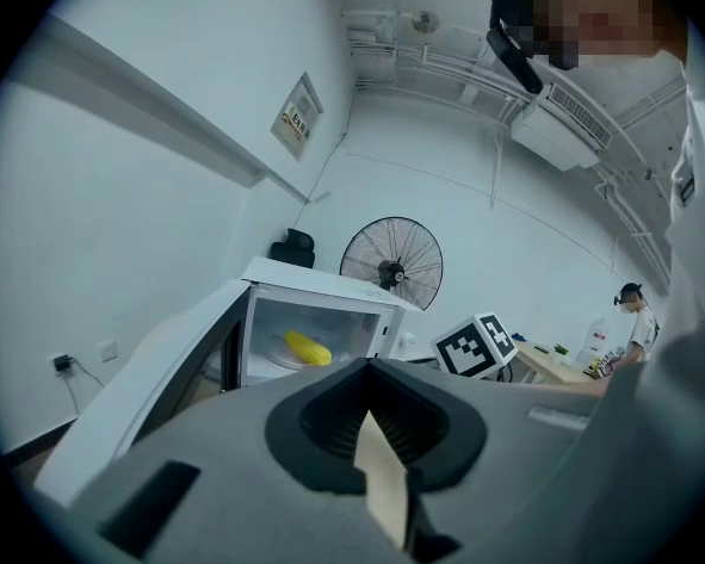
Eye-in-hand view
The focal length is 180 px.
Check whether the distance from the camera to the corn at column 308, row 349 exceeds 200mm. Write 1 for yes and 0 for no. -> 1
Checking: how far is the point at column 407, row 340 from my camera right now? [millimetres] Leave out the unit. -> 439
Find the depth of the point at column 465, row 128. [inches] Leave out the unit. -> 54.5
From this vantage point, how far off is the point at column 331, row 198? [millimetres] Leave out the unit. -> 1722
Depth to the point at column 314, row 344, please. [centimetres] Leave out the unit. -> 44.7
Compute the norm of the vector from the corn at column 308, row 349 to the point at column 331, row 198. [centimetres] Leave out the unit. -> 164.8
